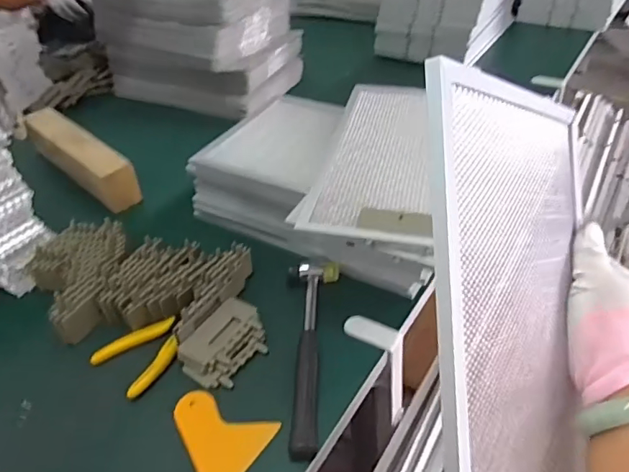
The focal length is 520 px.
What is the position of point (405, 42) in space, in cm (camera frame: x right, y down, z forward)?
(19.0, -40.4, 107.6)

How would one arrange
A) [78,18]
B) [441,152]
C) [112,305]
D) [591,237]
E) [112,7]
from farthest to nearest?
[78,18] > [112,7] > [112,305] > [591,237] > [441,152]

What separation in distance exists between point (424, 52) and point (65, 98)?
72.1 cm

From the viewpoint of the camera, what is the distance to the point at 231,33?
2.900 ft

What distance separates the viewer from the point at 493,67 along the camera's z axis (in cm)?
127.2

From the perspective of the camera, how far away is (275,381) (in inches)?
21.15

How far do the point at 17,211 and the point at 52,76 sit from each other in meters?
0.54

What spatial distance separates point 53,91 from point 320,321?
798 mm

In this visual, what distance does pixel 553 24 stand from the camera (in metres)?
1.19

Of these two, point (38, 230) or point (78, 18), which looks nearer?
point (38, 230)

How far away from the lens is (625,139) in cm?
112.4

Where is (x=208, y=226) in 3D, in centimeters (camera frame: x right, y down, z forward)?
(-14.6, -1.3, 73.1)

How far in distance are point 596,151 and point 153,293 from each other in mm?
907

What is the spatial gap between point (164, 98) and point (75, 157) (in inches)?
13.16

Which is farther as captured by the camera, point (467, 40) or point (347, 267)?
point (467, 40)

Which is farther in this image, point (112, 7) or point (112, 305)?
point (112, 7)

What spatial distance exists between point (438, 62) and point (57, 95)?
0.98m

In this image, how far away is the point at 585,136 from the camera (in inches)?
41.54

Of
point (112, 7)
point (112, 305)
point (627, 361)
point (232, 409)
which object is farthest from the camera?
point (112, 7)

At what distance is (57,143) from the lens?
0.80 metres

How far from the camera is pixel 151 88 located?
1.05 metres

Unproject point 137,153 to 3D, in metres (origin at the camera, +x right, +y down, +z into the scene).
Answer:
(-0.313, -0.146, 0.937)

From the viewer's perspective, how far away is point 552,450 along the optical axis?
38.2 cm
